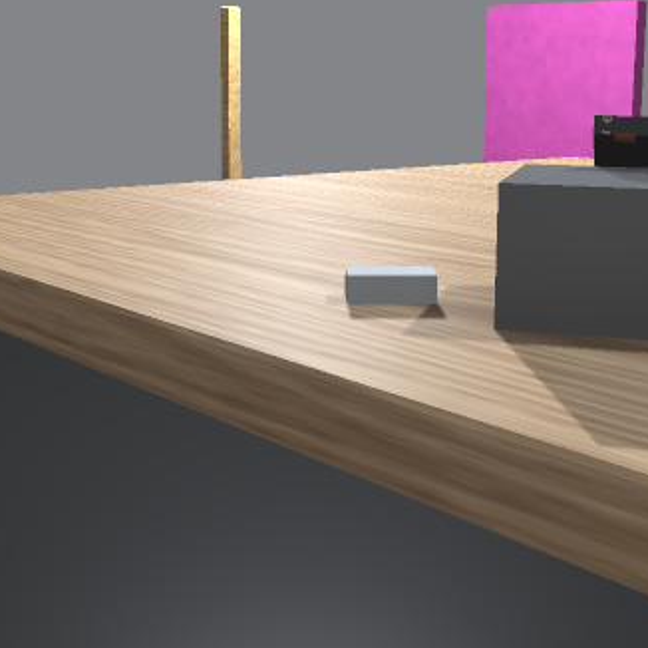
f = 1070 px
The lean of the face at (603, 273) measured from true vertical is 0 degrees.
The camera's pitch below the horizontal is 13 degrees.
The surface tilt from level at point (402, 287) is 90 degrees.
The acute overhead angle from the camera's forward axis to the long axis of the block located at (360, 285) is 89 degrees.
